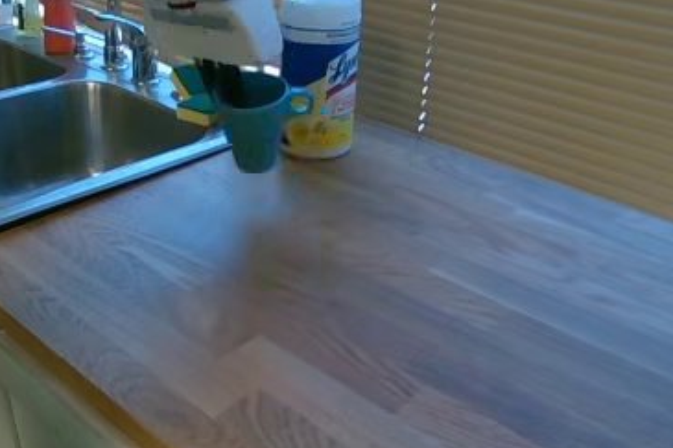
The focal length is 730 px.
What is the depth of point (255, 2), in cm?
70.7
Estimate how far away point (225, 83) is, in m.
0.809
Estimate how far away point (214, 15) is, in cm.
74.1
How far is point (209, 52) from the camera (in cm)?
78.3
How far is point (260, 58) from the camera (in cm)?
72.6
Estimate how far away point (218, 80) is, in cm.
81.5
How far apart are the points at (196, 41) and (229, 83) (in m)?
0.058
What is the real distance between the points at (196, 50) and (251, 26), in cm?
11.0
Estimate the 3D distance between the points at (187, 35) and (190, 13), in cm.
3.0
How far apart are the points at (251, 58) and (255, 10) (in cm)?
4.7
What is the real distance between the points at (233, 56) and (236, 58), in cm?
0.5
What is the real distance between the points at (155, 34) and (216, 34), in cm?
11.7
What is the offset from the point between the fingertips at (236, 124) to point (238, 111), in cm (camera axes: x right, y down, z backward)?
0.3, -1.1, 2.1
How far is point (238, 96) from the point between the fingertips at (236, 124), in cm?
4.1
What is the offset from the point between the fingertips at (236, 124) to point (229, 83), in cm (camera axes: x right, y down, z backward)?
-0.6, -3.5, 5.2
